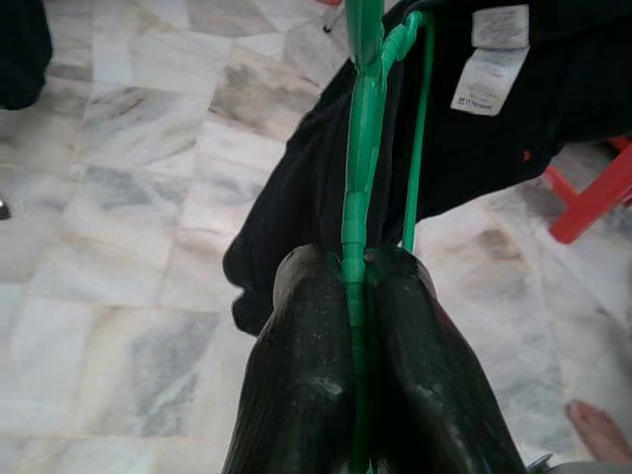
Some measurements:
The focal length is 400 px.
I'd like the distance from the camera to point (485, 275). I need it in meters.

1.050 meters or so.

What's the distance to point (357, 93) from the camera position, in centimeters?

9.6 centimeters or so.

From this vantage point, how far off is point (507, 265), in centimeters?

Close to 107.7 centimeters.

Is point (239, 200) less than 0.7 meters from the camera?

no

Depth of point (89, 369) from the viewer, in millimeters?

About 800 millimeters.

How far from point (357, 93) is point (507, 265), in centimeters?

Approximately 110.4 centimeters.

